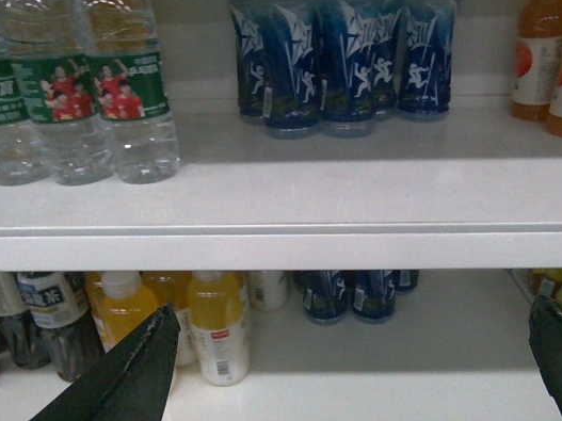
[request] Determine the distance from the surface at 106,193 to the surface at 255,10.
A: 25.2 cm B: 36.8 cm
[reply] A
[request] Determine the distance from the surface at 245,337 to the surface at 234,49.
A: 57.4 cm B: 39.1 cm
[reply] B
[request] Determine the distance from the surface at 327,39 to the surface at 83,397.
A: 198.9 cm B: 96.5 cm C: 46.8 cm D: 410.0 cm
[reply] C
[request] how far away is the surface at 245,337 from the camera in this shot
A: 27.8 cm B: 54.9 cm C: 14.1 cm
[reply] B
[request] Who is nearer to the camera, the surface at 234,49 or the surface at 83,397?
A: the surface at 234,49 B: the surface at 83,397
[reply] B
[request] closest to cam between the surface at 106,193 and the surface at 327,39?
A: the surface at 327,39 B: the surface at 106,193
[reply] B
